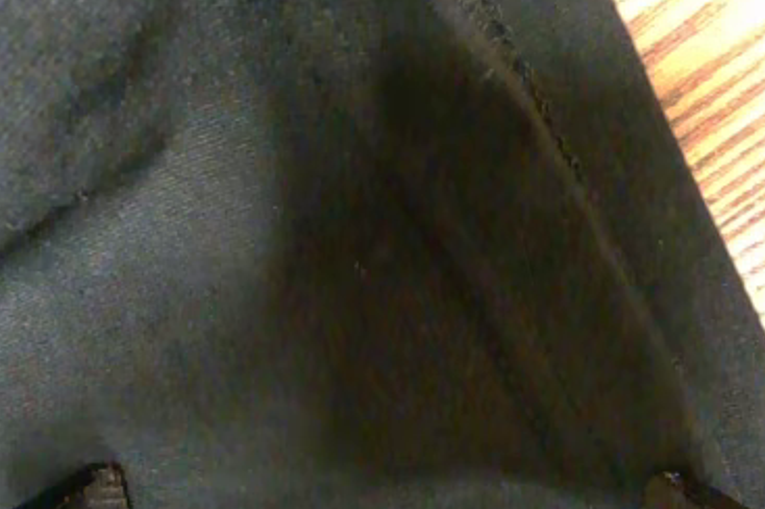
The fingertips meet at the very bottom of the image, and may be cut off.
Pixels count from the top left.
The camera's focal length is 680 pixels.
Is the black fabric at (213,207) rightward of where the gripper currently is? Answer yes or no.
no

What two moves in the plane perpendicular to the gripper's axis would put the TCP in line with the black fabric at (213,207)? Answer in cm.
left 2.1 cm / up 4.1 cm

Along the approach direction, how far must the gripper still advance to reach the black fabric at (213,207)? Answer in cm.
0.9 cm

